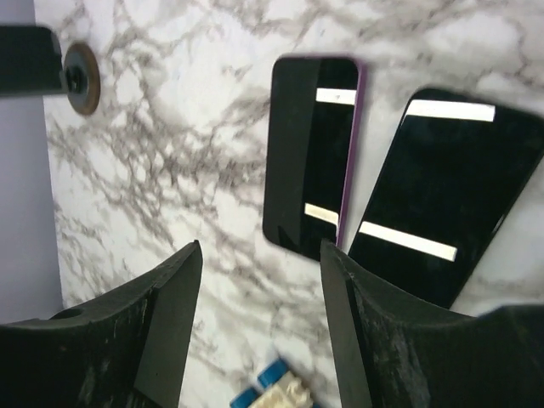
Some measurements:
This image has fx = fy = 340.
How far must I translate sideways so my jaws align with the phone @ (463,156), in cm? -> 10.9 centimeters right, approximately.
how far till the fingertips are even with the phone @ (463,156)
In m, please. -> Looks like 0.054 meters.
